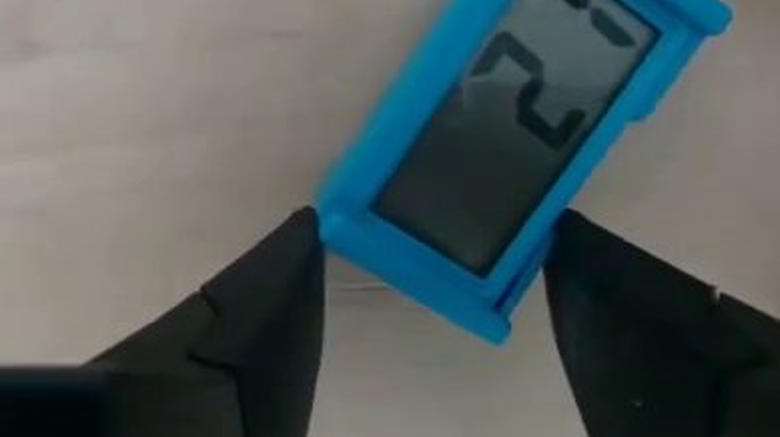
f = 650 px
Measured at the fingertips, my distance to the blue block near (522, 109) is 1 in.
